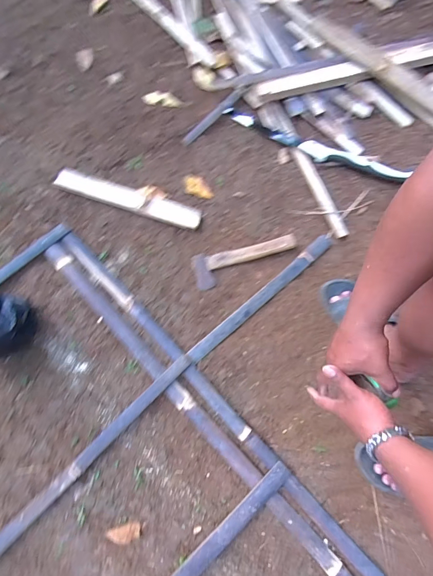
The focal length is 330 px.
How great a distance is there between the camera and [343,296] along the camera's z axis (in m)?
0.826

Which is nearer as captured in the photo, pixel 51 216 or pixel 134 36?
pixel 51 216

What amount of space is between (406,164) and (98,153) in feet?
2.819

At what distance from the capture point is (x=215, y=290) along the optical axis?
84.8 cm

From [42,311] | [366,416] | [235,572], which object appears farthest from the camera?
[42,311]

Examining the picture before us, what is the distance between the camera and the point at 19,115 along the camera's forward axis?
98.8 centimetres

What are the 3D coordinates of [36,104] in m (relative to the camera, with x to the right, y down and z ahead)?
(-0.540, -0.551, 1.000)

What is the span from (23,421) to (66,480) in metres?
0.168

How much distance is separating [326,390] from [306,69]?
2.926 ft

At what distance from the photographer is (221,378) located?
797mm

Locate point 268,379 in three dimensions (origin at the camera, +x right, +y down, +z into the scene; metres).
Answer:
(0.125, 0.220, 0.805)

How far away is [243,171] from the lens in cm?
94.6

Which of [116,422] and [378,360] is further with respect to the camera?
[116,422]

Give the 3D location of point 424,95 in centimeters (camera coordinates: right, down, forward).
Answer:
(57.7, -53.6, 92.7)

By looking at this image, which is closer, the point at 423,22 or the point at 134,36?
the point at 423,22

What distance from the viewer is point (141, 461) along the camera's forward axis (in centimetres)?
74.4

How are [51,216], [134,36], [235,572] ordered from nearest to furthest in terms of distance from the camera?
[235,572], [51,216], [134,36]

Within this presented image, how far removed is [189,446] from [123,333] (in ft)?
1.002

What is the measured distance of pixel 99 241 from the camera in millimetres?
883

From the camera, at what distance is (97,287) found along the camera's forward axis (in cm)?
84.1

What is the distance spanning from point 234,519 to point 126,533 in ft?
0.749

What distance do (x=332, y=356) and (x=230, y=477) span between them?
433mm

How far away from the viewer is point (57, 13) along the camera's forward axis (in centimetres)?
109.1
